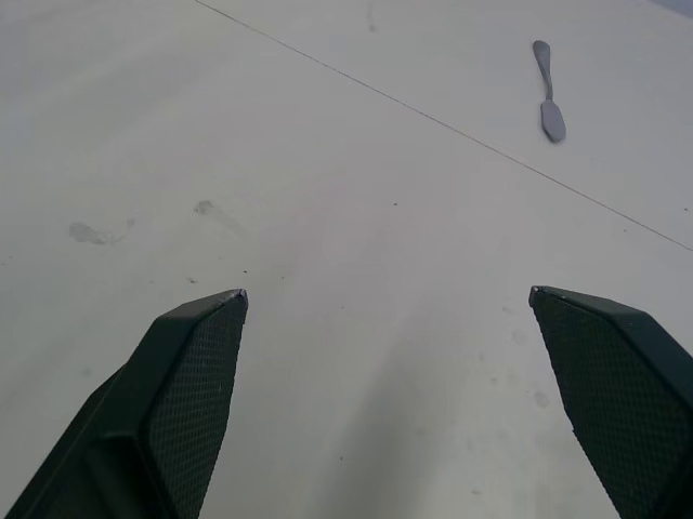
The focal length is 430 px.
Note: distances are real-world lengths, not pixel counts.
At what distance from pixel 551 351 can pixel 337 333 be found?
0.100 m

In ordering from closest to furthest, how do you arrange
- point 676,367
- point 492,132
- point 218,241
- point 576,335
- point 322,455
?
1. point 676,367
2. point 576,335
3. point 322,455
4. point 218,241
5. point 492,132

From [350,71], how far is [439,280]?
170 millimetres

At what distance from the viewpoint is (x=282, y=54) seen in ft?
0.962

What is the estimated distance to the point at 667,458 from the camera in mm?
61

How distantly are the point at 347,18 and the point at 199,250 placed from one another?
24.5cm

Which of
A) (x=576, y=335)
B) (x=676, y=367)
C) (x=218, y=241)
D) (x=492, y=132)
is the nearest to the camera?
(x=676, y=367)

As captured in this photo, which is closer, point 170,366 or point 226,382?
point 170,366

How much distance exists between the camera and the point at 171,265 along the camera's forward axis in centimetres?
18.6

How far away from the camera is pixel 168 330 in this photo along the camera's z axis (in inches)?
2.86

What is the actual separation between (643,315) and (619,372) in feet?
0.038

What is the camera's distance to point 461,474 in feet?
0.521

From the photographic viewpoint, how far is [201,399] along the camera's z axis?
0.240ft

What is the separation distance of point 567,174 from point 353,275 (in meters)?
0.172

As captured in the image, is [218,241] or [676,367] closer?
[676,367]

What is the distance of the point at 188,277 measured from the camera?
0.603 feet

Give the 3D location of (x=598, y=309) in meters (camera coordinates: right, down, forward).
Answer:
(0.046, 0.009, 0.078)

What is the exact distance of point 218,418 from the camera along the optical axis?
0.264ft

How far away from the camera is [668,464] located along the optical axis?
2.39 inches

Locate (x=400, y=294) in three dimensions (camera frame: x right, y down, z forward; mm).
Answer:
(25, 16, 198)

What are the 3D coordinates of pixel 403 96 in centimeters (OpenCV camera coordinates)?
(3.9, -11.0, 28.9)

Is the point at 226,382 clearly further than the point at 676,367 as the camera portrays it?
Yes

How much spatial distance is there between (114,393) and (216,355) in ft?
0.072
